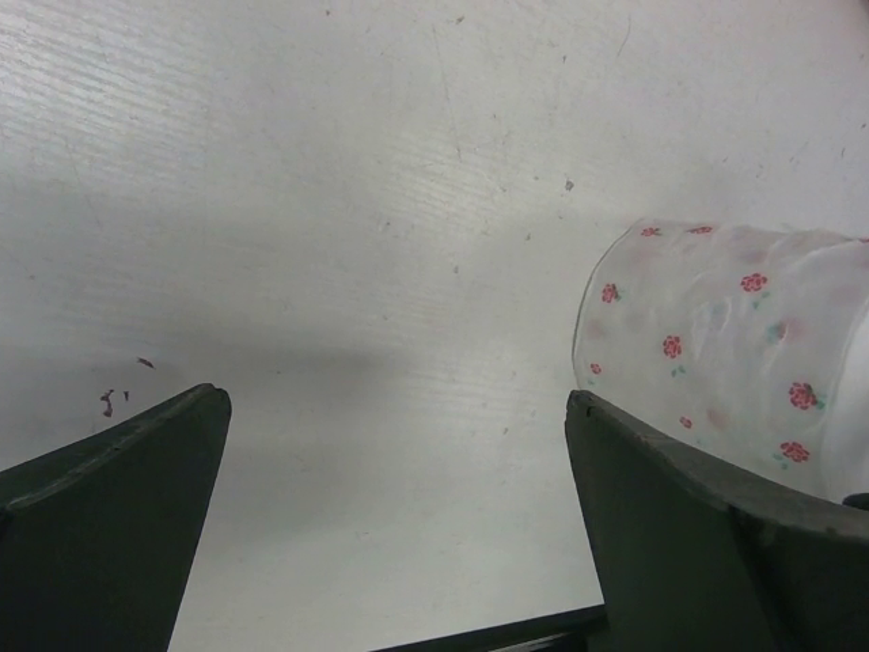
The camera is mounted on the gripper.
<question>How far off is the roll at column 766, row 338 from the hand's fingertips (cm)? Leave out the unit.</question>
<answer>14.9</answer>
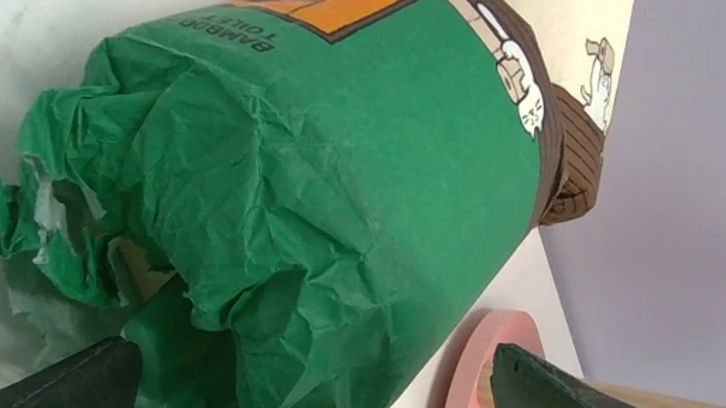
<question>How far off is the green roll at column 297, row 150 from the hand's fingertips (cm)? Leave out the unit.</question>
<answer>5.2</answer>
